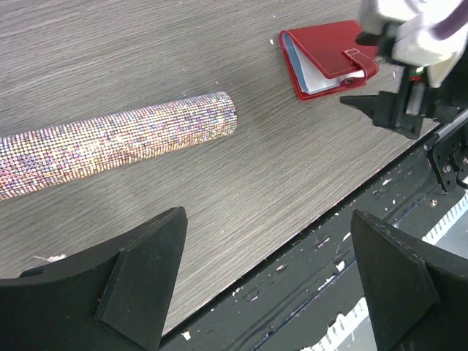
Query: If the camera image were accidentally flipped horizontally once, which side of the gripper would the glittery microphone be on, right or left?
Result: right
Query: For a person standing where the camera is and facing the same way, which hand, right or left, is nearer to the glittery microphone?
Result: left
